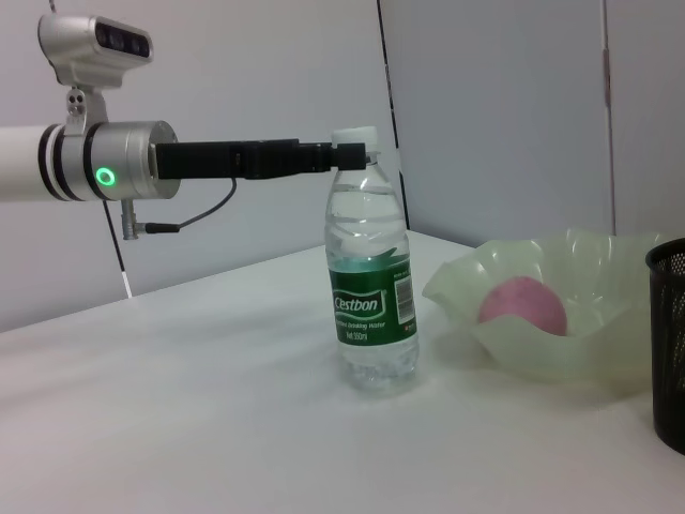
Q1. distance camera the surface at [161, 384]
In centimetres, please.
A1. 55 cm

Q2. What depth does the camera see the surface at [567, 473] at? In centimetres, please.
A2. 36 cm

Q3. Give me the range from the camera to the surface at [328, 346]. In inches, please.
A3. 23 in

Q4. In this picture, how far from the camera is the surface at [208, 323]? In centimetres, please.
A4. 68 cm

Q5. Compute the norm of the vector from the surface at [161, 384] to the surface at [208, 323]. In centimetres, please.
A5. 14 cm

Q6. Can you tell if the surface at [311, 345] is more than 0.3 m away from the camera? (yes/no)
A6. yes

